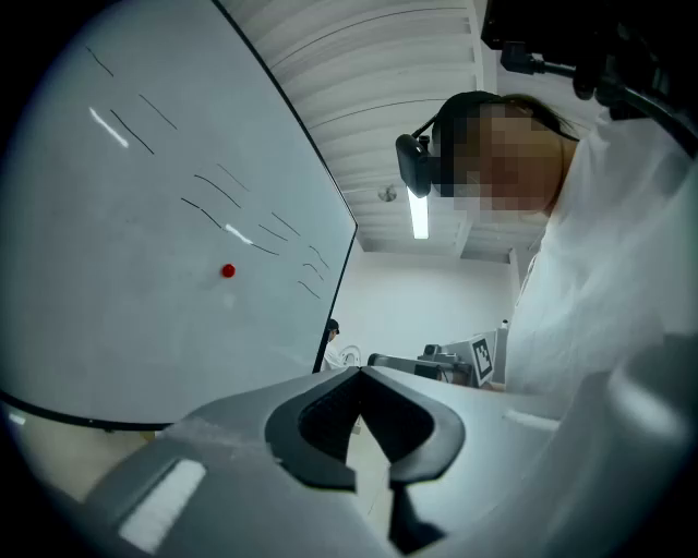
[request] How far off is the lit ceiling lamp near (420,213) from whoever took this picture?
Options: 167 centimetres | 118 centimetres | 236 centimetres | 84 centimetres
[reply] 167 centimetres
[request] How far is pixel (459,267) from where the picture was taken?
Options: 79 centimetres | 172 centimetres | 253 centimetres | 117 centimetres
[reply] 253 centimetres
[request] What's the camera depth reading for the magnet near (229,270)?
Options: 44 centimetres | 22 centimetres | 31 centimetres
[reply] 31 centimetres
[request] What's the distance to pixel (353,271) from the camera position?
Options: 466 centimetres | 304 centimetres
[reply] 304 centimetres
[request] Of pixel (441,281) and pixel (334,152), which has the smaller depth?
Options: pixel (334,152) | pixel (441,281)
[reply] pixel (334,152)
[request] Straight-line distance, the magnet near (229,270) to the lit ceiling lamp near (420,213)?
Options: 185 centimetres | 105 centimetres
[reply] 185 centimetres
